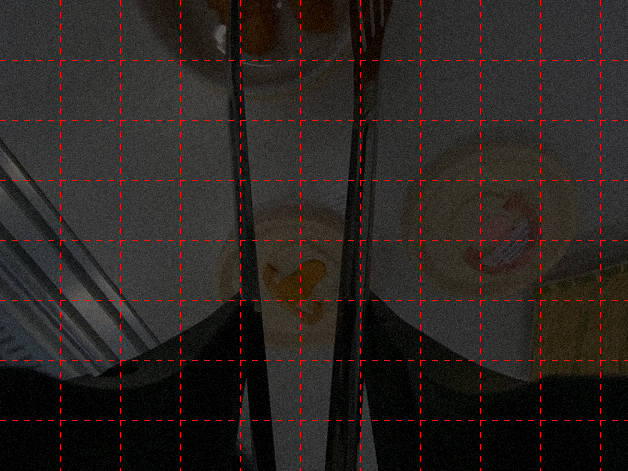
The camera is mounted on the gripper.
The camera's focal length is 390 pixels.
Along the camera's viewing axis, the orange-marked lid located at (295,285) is 27.6 cm out.
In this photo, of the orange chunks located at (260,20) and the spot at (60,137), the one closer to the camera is the orange chunks located at (260,20).
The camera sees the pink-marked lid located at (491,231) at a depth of 25.9 cm.
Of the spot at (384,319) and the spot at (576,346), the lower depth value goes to the spot at (384,319).
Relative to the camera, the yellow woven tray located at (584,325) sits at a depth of 29.4 cm.
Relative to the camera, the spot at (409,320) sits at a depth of 31.4 cm.
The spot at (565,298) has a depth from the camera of 27.3 cm.
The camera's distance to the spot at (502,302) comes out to 30.6 cm.
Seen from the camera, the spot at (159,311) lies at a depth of 31.0 cm.
